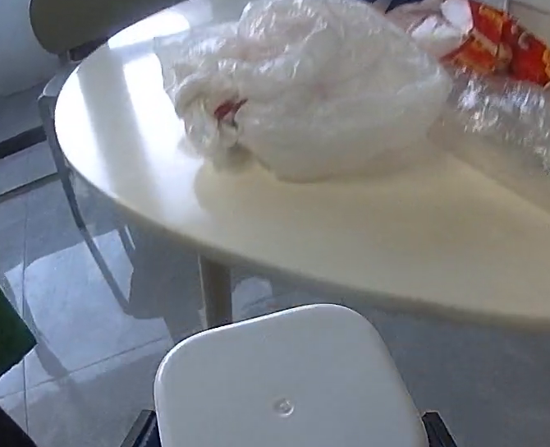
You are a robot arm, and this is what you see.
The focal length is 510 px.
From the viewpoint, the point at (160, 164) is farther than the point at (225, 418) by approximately seventeen centimetres.
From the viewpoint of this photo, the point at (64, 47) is one hundred forty-nine centimetres away.
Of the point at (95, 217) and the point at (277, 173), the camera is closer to the point at (277, 173).
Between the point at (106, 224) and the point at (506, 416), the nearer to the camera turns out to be the point at (506, 416).
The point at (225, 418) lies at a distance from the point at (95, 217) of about one hundred sixty centimetres.
